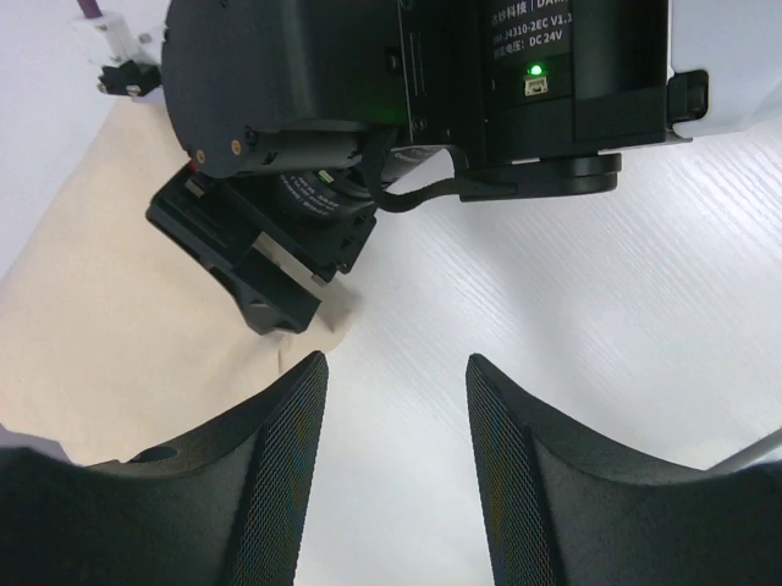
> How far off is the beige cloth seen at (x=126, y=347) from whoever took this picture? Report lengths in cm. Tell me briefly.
Looks like 36.2 cm.
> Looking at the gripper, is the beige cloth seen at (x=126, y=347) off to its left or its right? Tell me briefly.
The beige cloth seen at (x=126, y=347)? left.
